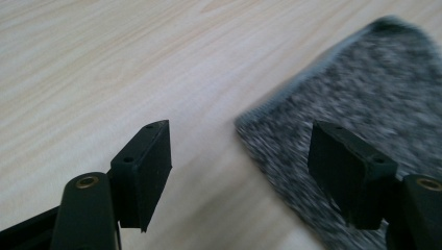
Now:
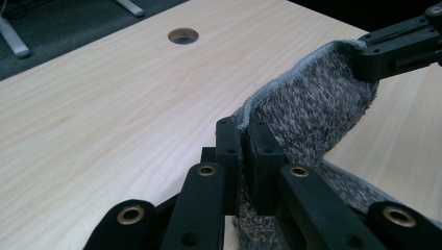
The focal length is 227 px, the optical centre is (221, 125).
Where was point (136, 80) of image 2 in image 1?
out of view
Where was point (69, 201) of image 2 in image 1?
[119, 117]
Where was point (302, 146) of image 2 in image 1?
moved
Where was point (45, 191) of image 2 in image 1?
[86, 95]
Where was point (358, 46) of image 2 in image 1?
moved
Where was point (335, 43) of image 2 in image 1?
moved
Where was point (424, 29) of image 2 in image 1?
moved
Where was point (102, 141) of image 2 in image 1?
[165, 33]
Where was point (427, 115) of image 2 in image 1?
out of view
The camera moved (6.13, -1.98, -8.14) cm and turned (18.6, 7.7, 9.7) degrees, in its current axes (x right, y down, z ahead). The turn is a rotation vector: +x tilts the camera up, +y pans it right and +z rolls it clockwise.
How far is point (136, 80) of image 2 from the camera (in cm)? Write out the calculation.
Match in image 1: out of view, so can't triangulate
Depth by eye ≈ 30.0 cm
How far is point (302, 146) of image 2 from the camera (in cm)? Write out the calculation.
Match in image 1: it moved, so can't triangulate
Depth by eye ≈ 11.5 cm
